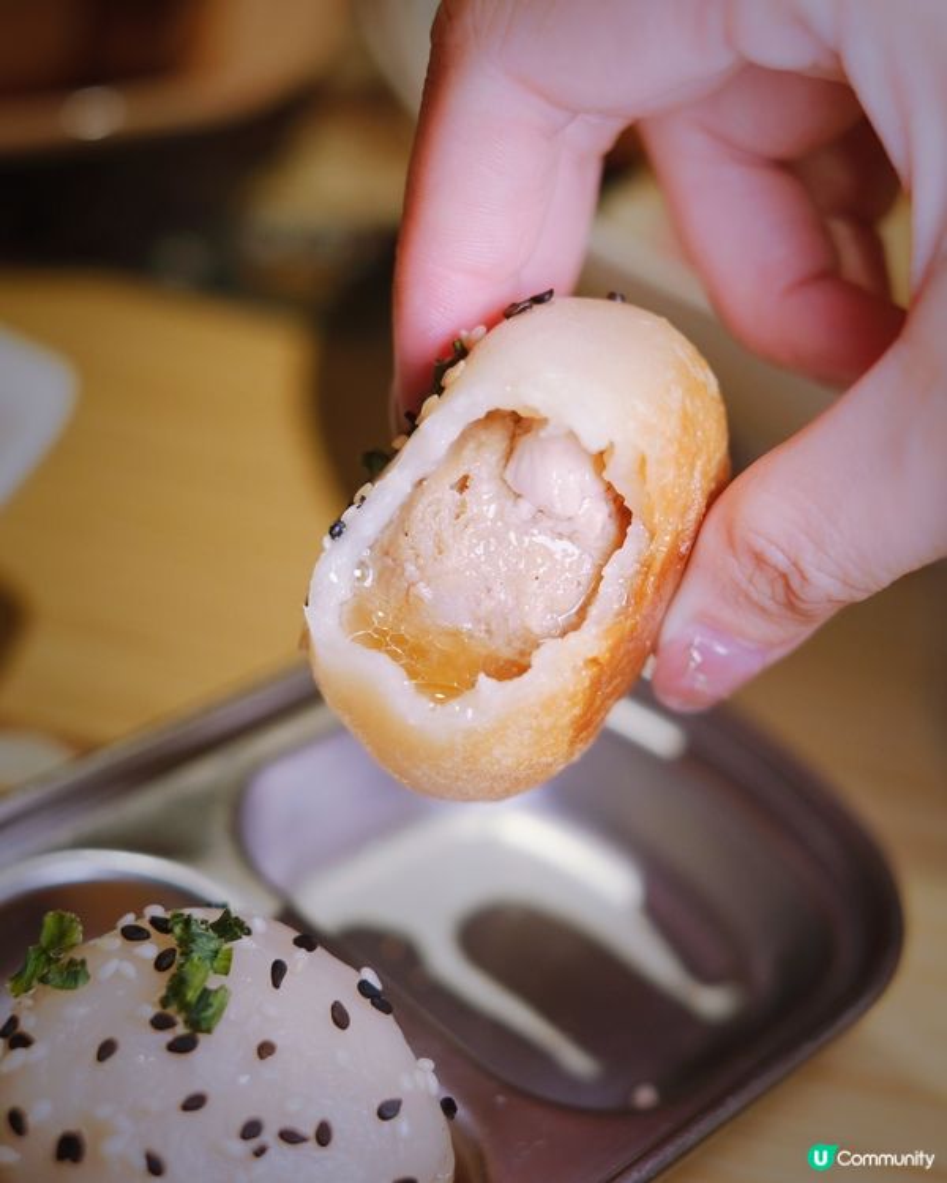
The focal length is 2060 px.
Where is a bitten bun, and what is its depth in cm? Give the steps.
Location: (520, 548)
Opposite edges: (392, 770), (652, 316)
Span in pixels = √((652 − 392)² + (770 − 316)²) = 523 px
Actual span ≈ 5.3 cm
Distance = focal length × actual span ÷ span in pixels = 2060 × 5.3 ÷ 523 = 20.9 cm
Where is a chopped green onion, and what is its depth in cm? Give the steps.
Location: (201, 967)
Opposite edges: (191, 1030), (224, 907)
Span in pixels = √((224 − 191)² + (1030 − 907)²) = 127 px
Actual span ≈ 1.3 cm
Distance = focal length × actual span ÷ span in pixels = 2060 × 1.3 ÷ 127 = 21.1 cm
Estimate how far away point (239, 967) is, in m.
0.21
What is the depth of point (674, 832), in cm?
26.8
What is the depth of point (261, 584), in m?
0.31
